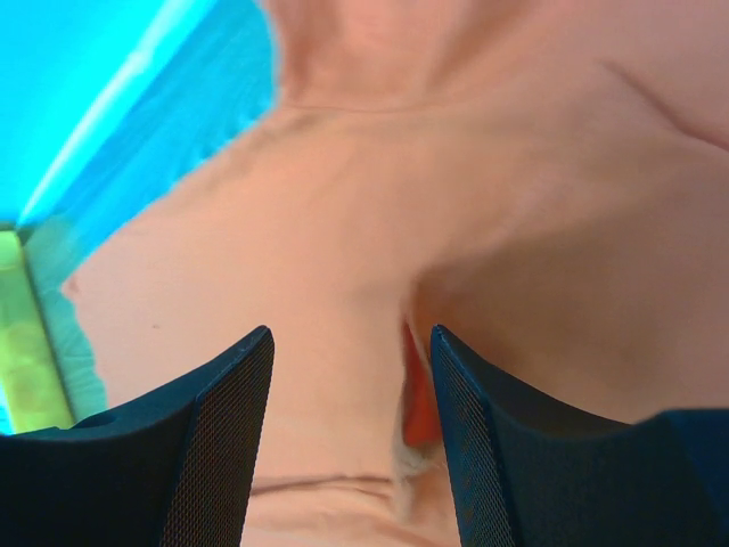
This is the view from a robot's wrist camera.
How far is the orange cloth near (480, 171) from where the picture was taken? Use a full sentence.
The camera sees the orange cloth near (480, 171) at a depth of 15.5 centimeters.

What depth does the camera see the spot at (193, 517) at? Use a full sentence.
Along the camera's viewing axis, the spot at (193, 517) is 8.2 centimeters out.

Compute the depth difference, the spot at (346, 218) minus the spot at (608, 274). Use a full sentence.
The depth gap between the spot at (608, 274) and the farther spot at (346, 218) is 6.3 centimeters.

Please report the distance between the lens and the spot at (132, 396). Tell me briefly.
The depth of the spot at (132, 396) is 41.3 centimeters.

